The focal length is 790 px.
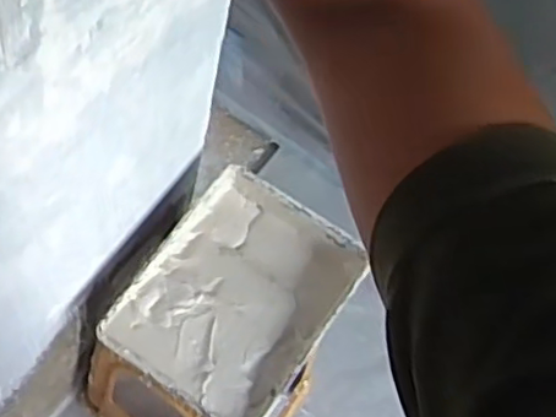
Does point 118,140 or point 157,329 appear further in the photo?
point 157,329

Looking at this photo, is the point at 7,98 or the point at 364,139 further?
the point at 7,98

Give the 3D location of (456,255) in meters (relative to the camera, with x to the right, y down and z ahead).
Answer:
(0.057, 0.016, 0.267)

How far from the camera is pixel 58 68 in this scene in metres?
0.69

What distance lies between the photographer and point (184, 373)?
1.12m

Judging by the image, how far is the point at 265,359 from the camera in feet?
3.75

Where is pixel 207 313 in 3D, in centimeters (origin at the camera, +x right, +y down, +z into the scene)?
(-10.5, 15.6, 116.9)

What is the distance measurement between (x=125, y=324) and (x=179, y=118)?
0.31 m

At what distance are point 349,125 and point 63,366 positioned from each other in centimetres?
114.4

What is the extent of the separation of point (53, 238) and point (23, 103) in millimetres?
295

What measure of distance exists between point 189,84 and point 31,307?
0.36m

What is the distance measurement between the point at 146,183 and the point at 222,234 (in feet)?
0.56

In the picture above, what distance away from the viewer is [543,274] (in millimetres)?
255

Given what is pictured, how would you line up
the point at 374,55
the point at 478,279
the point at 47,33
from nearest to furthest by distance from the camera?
the point at 478,279 < the point at 374,55 < the point at 47,33

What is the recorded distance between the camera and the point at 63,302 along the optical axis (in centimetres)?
111.4

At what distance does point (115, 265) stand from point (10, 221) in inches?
17.49

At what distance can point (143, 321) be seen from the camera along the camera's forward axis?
1142 mm

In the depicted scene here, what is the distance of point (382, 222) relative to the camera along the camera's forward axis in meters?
0.29

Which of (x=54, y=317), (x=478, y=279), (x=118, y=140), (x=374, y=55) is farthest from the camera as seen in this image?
(x=54, y=317)

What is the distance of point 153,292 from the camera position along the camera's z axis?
3.826 feet

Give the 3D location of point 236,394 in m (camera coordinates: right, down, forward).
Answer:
(-0.059, 0.265, 1.117)

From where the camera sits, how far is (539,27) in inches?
36.55

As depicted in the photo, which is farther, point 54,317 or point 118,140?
point 54,317
